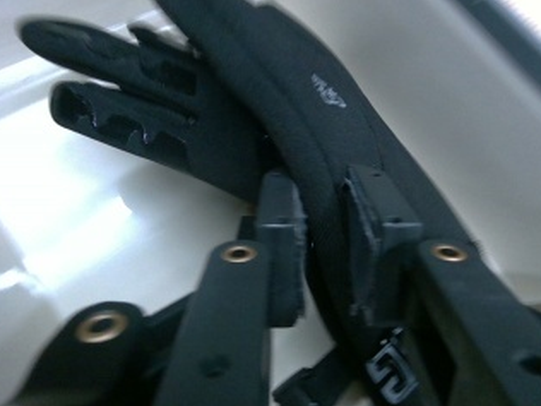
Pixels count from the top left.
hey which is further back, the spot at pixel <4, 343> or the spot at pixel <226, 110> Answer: The spot at pixel <4, 343> lies farther out.
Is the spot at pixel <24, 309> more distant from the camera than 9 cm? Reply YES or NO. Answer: YES
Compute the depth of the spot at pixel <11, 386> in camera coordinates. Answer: Somewhere near 14.4 cm.
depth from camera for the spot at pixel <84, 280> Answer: Estimated at 16.0 cm.
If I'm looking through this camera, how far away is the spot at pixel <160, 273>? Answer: The camera is 16.5 cm from the spot at pixel <160, 273>.
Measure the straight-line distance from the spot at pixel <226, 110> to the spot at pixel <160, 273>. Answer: About 8.2 cm.
